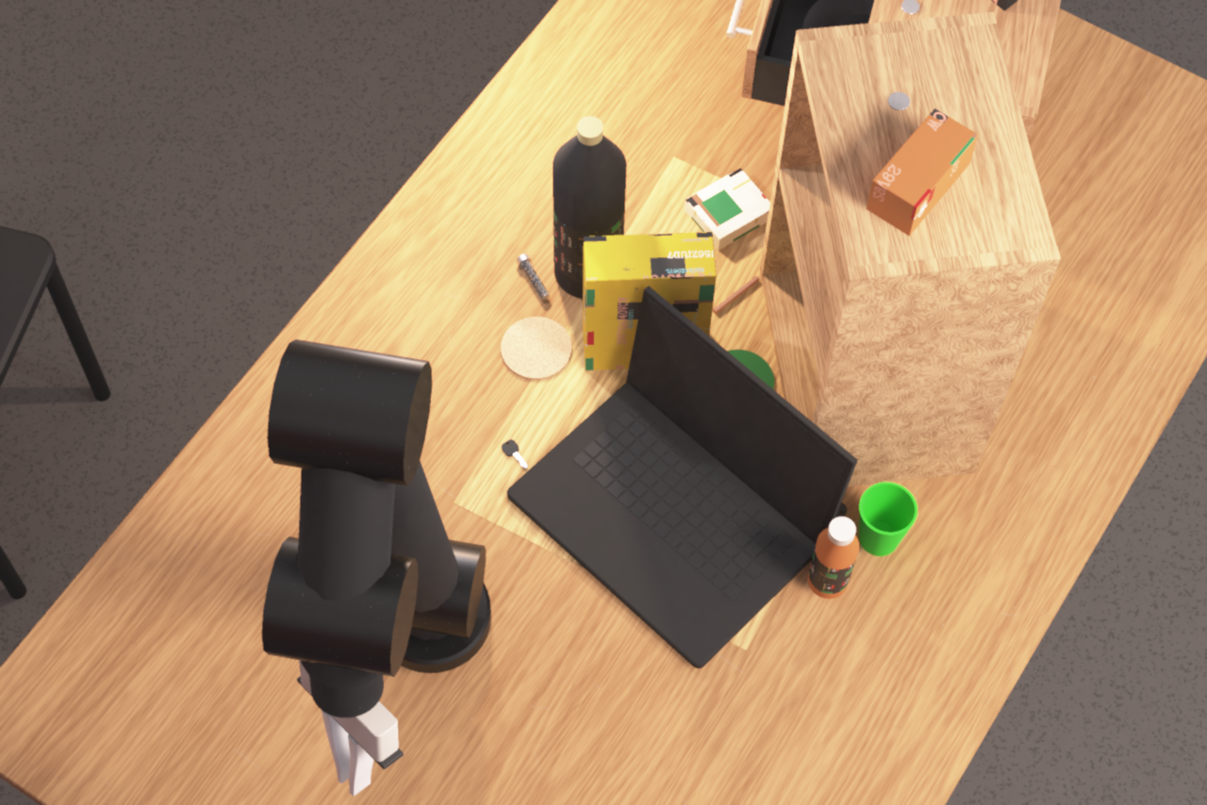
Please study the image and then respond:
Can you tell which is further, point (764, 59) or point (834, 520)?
point (764, 59)

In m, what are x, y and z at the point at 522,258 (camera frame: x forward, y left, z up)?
(2.598, 0.103, 0.183)

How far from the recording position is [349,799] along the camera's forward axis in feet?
7.49

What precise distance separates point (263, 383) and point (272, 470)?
12.3 centimetres

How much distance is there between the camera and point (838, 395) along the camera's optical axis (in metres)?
2.26

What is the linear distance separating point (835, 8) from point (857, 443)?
0.62 m

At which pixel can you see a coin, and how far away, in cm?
(899,101), 213.9 cm

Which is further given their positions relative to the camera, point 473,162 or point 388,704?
point 473,162

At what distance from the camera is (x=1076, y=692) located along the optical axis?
129.39 inches

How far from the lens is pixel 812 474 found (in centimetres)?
233.4

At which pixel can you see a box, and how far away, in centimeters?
(627, 280), 235.8 centimeters

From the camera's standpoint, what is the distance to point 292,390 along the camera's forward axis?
5.397 ft

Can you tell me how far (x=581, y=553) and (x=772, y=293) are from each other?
432 mm

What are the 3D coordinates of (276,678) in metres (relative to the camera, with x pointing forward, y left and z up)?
(2.348, 0.376, -0.317)

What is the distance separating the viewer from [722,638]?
7.761 feet

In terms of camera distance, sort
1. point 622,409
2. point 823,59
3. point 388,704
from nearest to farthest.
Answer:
1. point 823,59
2. point 388,704
3. point 622,409

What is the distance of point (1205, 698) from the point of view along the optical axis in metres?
3.28

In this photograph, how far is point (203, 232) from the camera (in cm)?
367.5

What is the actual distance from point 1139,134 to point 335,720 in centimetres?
141.4
